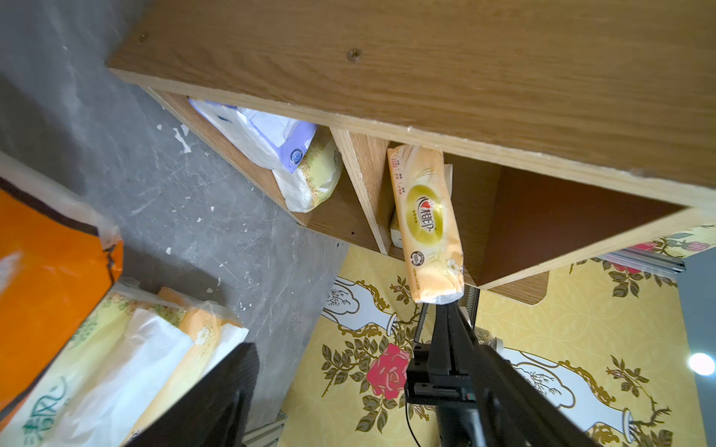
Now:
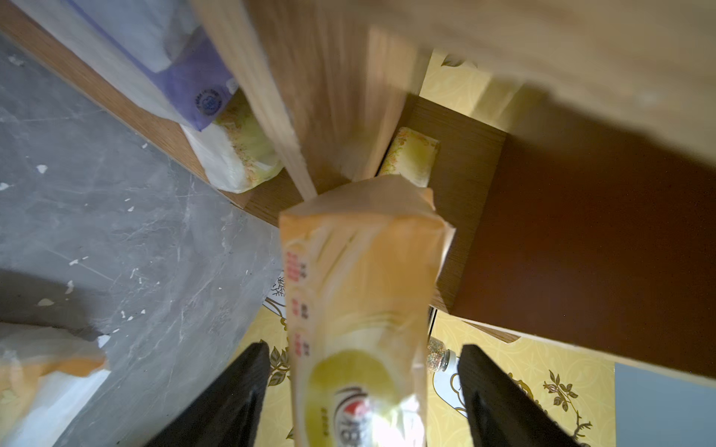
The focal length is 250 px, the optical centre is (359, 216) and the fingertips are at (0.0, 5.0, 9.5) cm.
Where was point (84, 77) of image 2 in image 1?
[235, 156]
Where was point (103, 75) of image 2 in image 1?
[245, 153]
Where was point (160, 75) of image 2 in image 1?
[279, 147]
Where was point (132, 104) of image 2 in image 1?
[252, 164]
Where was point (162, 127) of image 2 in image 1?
[264, 175]
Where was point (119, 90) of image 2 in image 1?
[249, 159]
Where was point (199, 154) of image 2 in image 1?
[282, 189]
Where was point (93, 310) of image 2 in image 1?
[228, 300]
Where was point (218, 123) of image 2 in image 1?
[298, 167]
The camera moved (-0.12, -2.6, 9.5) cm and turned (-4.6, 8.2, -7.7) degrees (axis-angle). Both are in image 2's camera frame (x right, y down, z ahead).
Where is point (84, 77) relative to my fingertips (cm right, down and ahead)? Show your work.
Match in image 1: (235, 156)
Lens distortion: small
Without the rotation = (235, 156) rotated by (4.6, -8.2, 7.7) degrees = (195, 107)
Disparity in x = 195 - 84 = 111 px
Pixels from centre = 195 - 359 = -164 px
Depth = (focal length * move right - pixels from centre * move ahead) / disparity = (250 * (-0.12) - (-164) * 9.5) / 111 = (-30 - (-1558)) / 111 = 1528 / 111 = 13.8 cm
Right of the camera ~ -15.2 cm
Down from the camera ~ -7.2 cm
From the fingertips = (right, down, depth) - fingertips = (-15.2, -7.2, 13.8) - (0.0, 5.0, 9.5) = (-15.2, -12.2, 4.3) cm
Would the fingertips close on that exact spot? no
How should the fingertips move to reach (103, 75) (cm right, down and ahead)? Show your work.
Match in image 1: (245, 153)
Lens distortion: small
Without the rotation = (245, 153) rotated by (4.6, -8.2, 7.7) degrees = (207, 106)
Disparity in x = 207 - 103 = 104 px
Pixels from centre = 207 - 359 = -152 px
Depth = (focal length * move right - pixels from centre * move ahead) / disparity = (250 * (-0.12) - (-152) * 9.5) / 104 = (-30 - (-1444)) / 104 = 1414 / 104 = 13.6 cm
Right of the camera ~ -14.0 cm
Down from the camera ~ -7.2 cm
From the fingertips = (right, down, depth) - fingertips = (-14.0, -7.2, 13.6) - (0.0, 5.0, 9.5) = (-14.0, -12.2, 4.1) cm
Would the fingertips close on that exact spot? no
